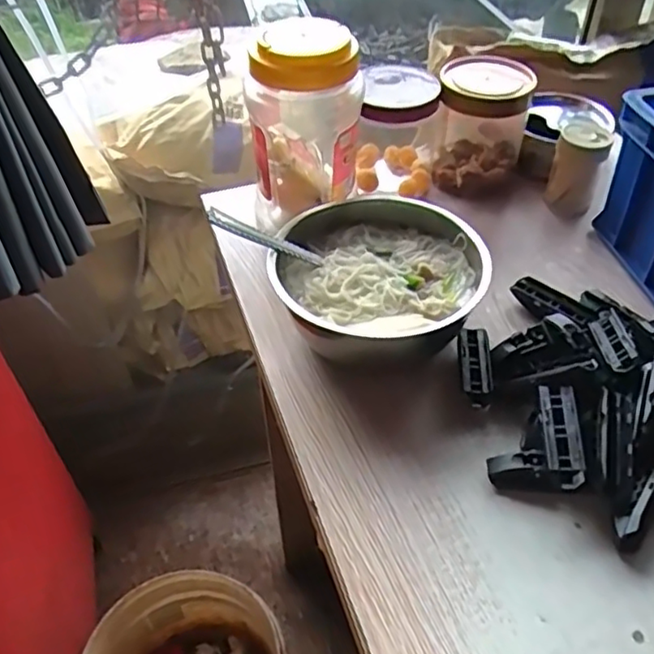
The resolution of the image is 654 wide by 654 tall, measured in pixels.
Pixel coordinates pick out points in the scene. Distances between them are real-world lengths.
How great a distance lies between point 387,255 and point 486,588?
249 millimetres

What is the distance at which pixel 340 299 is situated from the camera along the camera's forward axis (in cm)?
46.2

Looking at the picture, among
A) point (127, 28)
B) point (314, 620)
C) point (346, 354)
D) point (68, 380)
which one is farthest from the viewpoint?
point (127, 28)

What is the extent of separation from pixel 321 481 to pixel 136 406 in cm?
96.4

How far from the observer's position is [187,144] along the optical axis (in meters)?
1.080

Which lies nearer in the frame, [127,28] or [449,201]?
[449,201]

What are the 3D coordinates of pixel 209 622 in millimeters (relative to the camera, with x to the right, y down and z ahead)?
(-181, 457, 987)

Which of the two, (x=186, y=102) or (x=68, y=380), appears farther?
(x=68, y=380)

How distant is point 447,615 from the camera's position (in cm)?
35.3

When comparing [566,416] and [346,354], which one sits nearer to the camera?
[566,416]

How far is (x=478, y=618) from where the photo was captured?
0.352 m

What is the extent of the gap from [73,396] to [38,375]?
10.5 centimetres

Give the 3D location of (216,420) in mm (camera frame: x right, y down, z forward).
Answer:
(-225, 190, 1296)

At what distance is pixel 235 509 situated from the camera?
124.0 cm

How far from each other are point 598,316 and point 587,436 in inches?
5.18

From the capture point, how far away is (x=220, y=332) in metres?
1.364

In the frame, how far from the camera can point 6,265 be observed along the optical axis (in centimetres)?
63.7

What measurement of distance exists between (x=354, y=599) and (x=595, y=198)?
1.398 feet

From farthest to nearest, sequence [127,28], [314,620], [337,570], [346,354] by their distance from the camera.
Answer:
[127,28] → [314,620] → [346,354] → [337,570]

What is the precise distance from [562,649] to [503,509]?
82 mm

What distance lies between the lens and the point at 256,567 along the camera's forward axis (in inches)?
46.10

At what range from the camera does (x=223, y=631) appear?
1.031 m

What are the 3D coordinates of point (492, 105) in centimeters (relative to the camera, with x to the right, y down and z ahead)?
(15.1, -20.1, 57.9)
